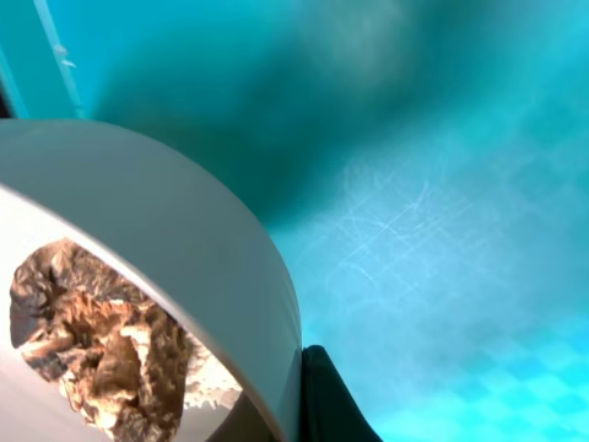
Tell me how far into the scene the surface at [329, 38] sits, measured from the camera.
115 mm
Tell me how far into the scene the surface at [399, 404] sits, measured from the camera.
182 mm
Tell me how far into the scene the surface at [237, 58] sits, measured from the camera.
126 mm
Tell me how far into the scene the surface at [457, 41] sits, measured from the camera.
106 mm
